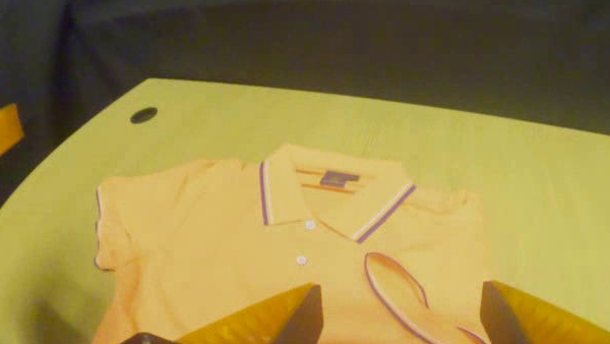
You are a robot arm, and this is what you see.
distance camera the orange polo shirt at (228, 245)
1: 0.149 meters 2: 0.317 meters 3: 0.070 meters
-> 2
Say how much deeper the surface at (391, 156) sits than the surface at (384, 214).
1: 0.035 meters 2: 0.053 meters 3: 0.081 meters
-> 3
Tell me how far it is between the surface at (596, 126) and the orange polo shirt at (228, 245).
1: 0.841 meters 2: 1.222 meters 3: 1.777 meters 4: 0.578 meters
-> 4
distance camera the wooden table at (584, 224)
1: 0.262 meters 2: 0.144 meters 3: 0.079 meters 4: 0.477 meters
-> 1
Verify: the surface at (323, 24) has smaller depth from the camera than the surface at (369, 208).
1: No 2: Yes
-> 1
